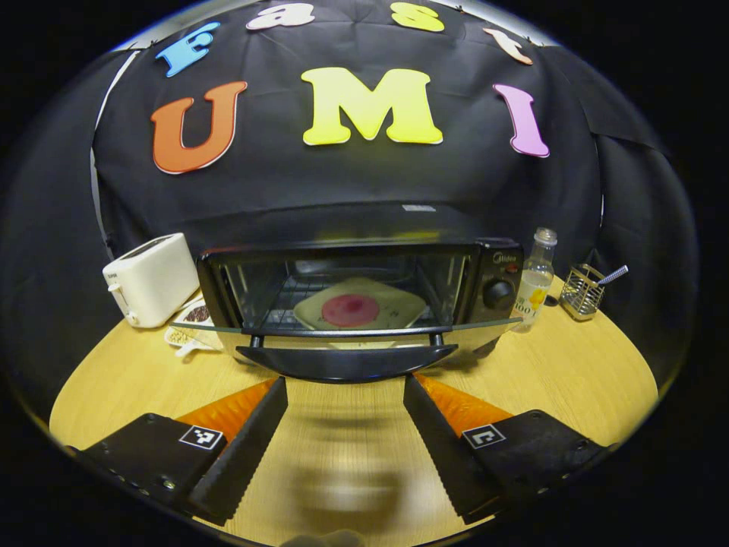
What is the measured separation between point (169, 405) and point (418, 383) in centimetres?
31.7

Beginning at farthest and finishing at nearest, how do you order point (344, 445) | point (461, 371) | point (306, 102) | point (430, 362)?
1. point (306, 102)
2. point (461, 371)
3. point (344, 445)
4. point (430, 362)

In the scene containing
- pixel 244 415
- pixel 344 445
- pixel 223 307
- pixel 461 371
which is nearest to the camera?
pixel 244 415

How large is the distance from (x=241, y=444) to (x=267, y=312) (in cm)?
26.6

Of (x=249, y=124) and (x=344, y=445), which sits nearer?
(x=344, y=445)

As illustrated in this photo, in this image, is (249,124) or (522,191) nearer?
(249,124)

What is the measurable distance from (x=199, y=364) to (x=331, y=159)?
513 mm

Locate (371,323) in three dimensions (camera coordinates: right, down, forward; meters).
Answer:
(0.009, 0.067, 0.282)

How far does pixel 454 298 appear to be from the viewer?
0.23 m

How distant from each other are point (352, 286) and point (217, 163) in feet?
1.52

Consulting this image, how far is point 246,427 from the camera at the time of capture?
7.6 cm

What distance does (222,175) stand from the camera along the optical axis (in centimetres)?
45.3

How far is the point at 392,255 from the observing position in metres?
0.20

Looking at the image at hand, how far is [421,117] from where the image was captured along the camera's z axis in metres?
0.45

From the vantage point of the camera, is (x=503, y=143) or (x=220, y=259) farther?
(x=503, y=143)

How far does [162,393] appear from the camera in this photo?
0.21 metres

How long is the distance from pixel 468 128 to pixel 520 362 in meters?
0.58

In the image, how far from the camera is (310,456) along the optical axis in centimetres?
16.8

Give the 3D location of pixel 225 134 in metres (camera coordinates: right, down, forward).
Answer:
(-0.322, -0.382, 0.414)

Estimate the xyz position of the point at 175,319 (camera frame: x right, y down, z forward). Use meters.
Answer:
(-0.366, 0.100, 0.360)

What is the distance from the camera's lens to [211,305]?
21.8cm

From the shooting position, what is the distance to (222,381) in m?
0.25

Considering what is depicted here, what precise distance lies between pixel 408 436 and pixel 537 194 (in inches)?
28.01
